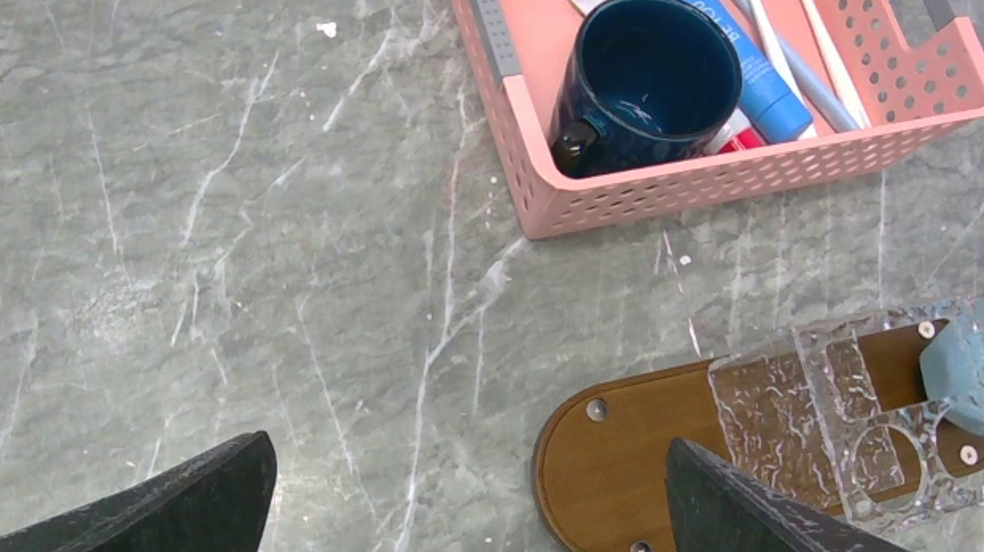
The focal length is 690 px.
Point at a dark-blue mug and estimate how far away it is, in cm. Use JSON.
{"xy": [650, 66], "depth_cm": 39.8}
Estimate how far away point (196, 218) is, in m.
0.372
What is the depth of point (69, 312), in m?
0.348
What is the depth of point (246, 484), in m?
0.133
